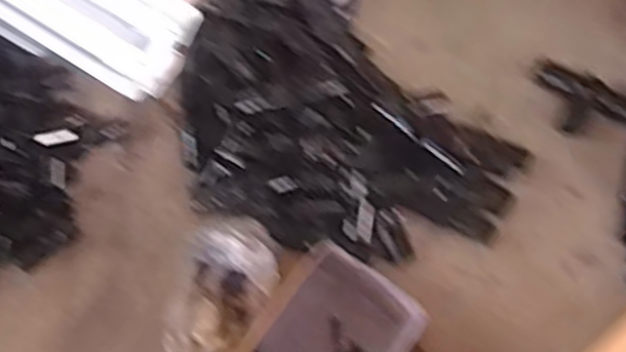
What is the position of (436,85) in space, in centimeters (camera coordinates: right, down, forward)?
(15.0, -11.4, 102.2)

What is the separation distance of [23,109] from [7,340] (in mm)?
280

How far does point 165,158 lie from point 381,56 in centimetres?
30.7

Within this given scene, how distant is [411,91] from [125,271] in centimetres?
42.0

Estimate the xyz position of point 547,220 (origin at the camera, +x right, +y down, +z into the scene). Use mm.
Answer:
(287, 57, 1036)

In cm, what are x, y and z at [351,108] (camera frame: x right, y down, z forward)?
(4.1, -8.0, 93.4)

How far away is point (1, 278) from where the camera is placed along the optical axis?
2.776 ft

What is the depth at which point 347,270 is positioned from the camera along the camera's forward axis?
86.7 centimetres

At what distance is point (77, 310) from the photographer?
0.869 m

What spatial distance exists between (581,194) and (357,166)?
321mm

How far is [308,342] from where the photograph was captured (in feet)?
3.034

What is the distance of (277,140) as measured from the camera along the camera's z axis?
0.925m

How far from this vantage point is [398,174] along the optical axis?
927mm

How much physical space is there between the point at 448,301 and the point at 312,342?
0.166 metres

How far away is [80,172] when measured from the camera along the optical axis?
91.3cm

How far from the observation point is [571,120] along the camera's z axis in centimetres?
106.8

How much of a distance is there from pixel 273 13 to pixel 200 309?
1.345 feet

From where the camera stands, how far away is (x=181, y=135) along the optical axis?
0.951 metres
